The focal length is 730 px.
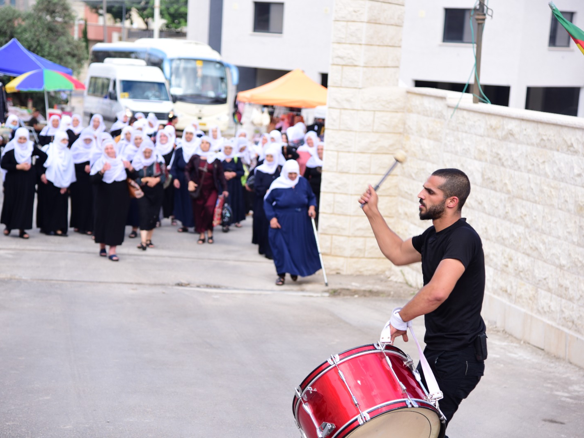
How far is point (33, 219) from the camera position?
13.9 metres

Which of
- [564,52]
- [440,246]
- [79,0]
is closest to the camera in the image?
[440,246]

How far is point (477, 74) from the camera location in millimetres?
8869

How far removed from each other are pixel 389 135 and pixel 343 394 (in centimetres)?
713

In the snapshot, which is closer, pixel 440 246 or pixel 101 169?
pixel 440 246

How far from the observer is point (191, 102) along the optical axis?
94.8ft

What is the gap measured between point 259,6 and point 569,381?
99.4 ft

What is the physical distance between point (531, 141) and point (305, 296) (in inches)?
141

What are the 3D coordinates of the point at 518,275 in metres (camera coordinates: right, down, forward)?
(2.50, 0.63, 8.04)

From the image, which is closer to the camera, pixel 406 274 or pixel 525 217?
pixel 525 217

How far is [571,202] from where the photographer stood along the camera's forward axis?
7.29 metres

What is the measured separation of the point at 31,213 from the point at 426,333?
9.12 meters

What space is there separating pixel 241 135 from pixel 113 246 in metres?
5.32

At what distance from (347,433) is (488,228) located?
544 centimetres

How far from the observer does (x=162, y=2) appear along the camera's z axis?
183ft

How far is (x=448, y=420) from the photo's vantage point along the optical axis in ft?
13.3

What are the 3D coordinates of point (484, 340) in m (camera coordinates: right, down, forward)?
(1.05, 0.66, 3.98)

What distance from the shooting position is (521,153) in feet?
26.3

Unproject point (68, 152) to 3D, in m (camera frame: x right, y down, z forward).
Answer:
(-3.69, -1.10, 12.02)

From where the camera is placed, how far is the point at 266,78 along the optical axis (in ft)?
122

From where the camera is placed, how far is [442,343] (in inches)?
158

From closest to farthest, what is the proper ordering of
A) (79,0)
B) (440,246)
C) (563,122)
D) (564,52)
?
(440,246), (563,122), (564,52), (79,0)
